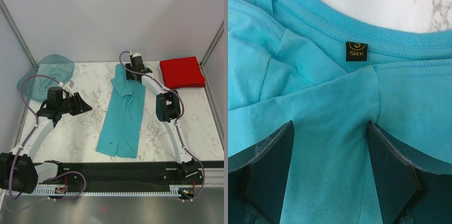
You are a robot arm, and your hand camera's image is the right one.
In the photo, the size label at pixel (356, 51) is found to the right of the gripper.
Measured at the fingertips, my distance to the folded sleeve at pixel (323, 105) is 0.7 inches.
Along the gripper's pointing direction, the size label at pixel (356, 51) lies ahead of the fingertips by 2.0 inches.
